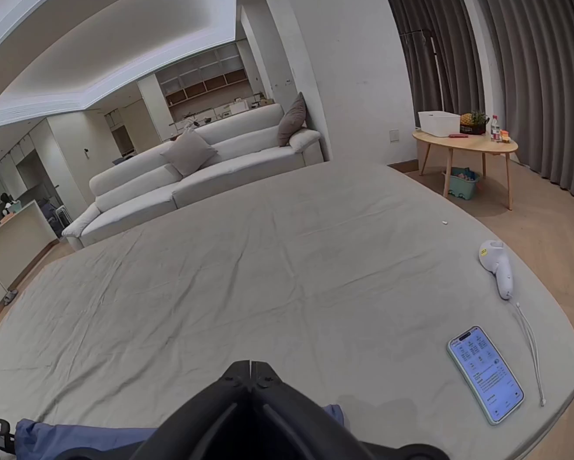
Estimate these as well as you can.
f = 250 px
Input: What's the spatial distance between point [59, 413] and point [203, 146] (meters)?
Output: Roughly 2.39 m.
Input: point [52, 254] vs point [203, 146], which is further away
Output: Point [52, 254].
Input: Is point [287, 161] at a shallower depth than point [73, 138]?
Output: Yes.
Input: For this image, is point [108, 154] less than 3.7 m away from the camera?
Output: No.
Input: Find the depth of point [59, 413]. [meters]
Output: Roughly 0.26 m.
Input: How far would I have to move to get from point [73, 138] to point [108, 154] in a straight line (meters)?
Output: Roughly 1.35 m.
